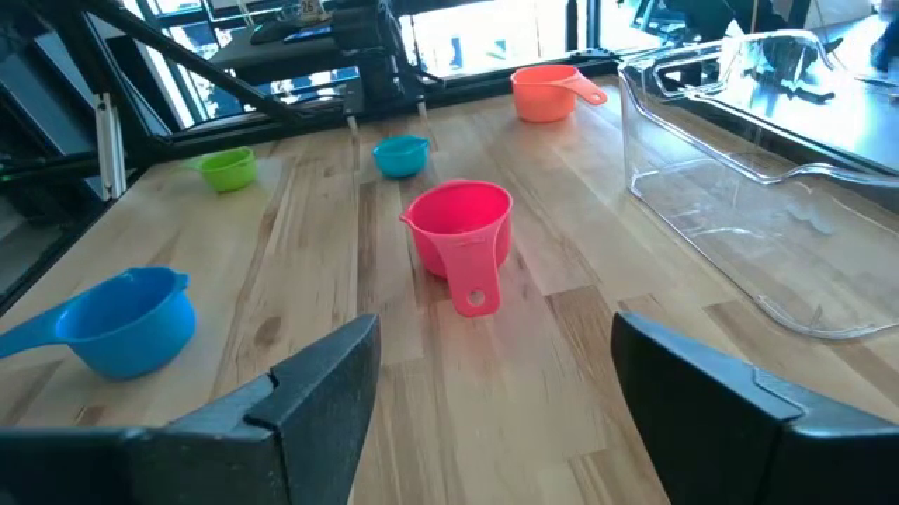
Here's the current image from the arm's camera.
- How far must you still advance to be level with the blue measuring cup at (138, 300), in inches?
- 8.1 inches.
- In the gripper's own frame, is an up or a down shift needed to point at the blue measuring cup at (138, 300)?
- Down.
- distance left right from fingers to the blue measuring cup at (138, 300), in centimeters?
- 24.9 centimeters left.
